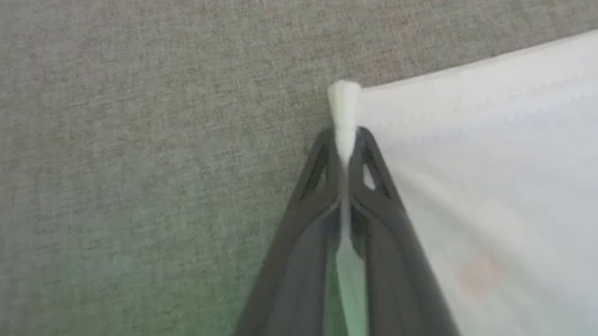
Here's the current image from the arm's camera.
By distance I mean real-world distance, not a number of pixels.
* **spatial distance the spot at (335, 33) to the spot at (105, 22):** 7.0 centimeters.
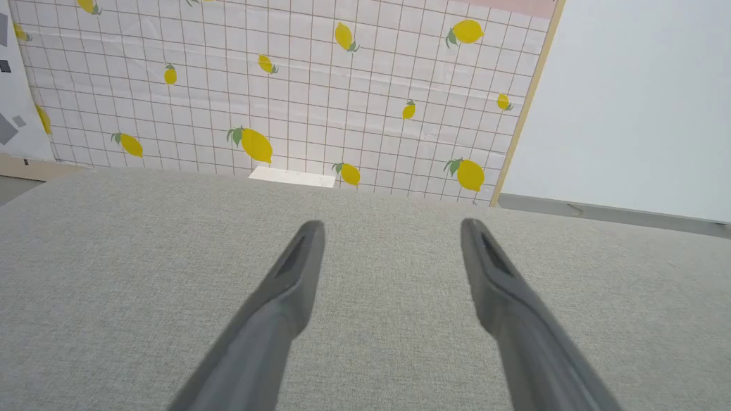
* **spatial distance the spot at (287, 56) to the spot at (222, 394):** 88.8 centimeters.
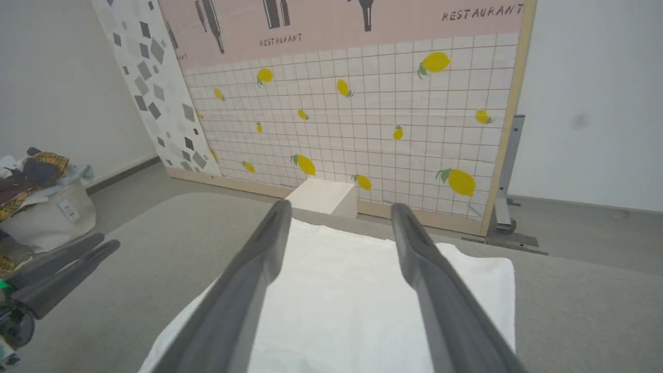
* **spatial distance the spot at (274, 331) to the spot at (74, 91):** 206.4 centimeters.
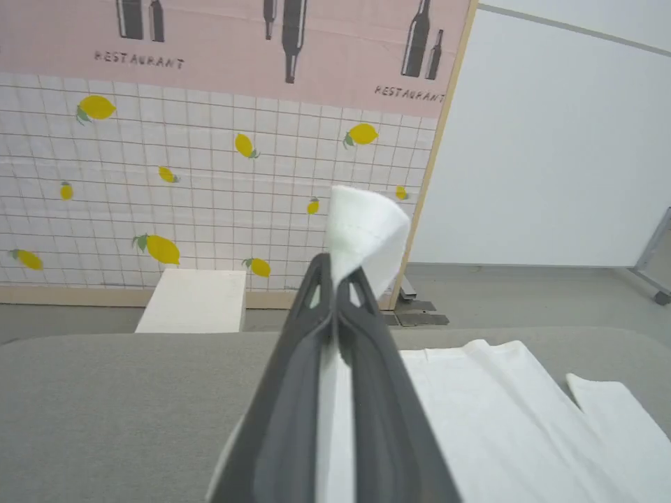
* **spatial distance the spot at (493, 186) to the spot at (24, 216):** 137.0 centimeters.
